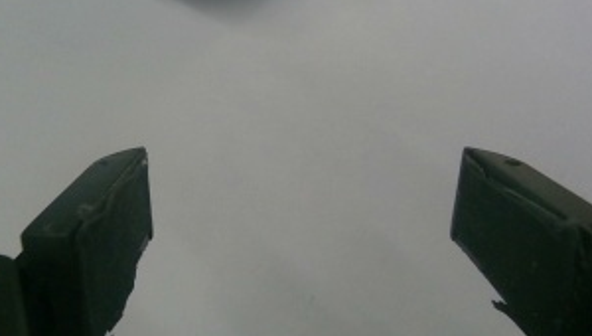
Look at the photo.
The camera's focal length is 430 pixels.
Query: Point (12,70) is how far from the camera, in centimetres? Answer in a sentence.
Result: The depth of point (12,70) is 23.1 cm.
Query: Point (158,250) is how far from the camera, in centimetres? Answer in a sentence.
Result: The depth of point (158,250) is 17.8 cm.
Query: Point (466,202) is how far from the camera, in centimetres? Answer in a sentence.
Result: The depth of point (466,202) is 9.6 cm.
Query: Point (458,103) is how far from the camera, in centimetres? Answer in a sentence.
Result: The depth of point (458,103) is 21.6 cm.
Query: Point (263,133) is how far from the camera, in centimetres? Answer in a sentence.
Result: The depth of point (263,133) is 20.8 cm.
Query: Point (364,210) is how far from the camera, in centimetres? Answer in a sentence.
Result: The depth of point (364,210) is 18.7 cm.
